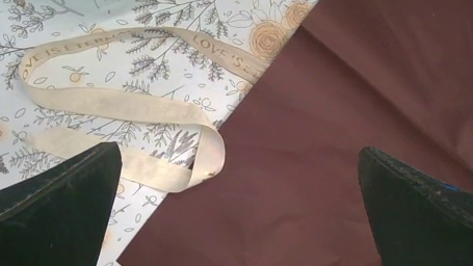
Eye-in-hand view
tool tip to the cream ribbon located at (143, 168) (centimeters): 22.6
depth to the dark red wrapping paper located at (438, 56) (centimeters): 42.3
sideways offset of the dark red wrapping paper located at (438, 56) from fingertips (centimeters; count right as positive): 20.5
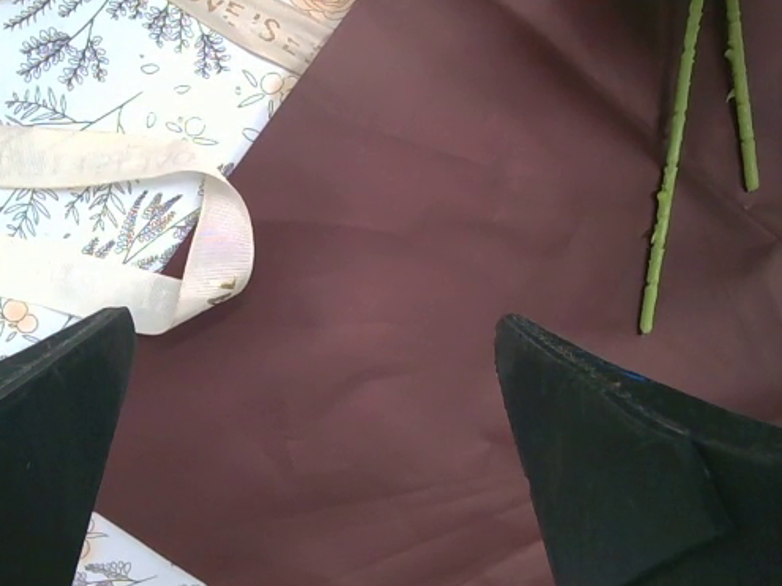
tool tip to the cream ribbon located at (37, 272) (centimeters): 15.5
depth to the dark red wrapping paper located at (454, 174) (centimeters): 26.8
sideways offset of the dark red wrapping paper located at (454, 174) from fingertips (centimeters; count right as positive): 6.0
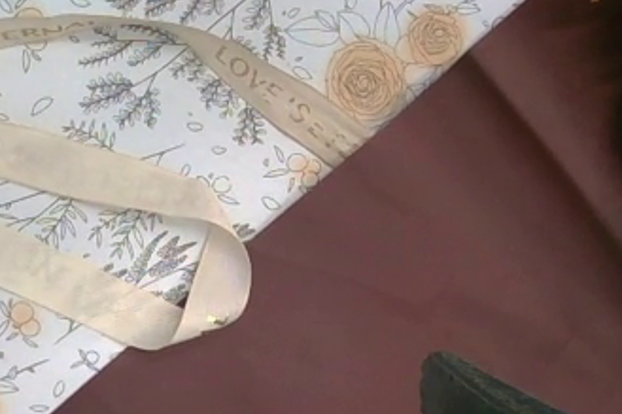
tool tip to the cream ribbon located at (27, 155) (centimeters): 20.8
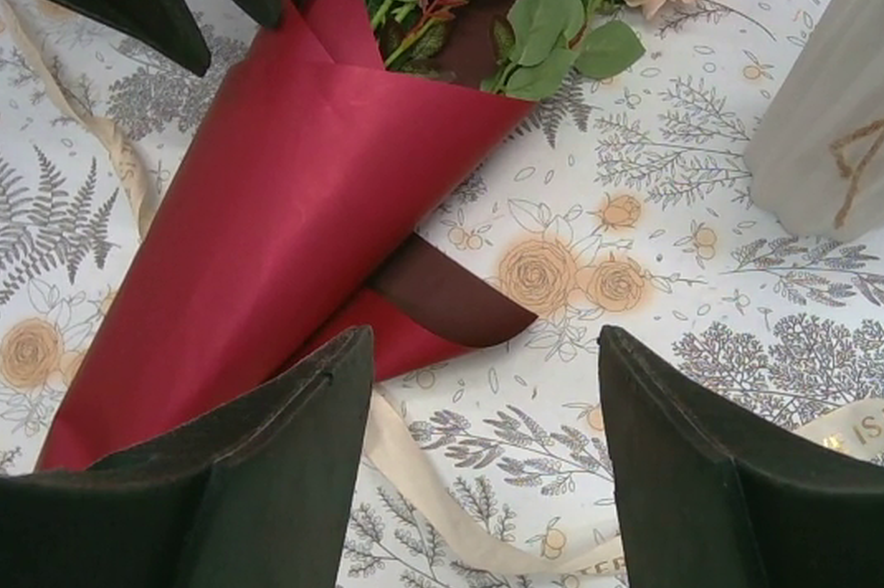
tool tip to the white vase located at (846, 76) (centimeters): 15.8
